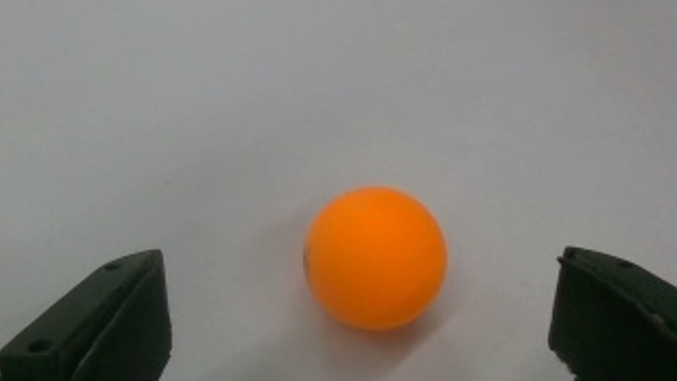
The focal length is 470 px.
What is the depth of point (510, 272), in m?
0.16
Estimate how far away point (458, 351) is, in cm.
14.3
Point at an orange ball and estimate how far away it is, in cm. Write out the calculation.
Pixel: (375, 248)
Edges: (376, 188), (376, 330)
Size in the image = 330 − 188 = 142 px
Real size ≈ 3.8 cm
Depth = focal length × real size / size in the image = 470 × 3.8 / 142 = 12.6 cm
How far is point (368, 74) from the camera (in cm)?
21.0
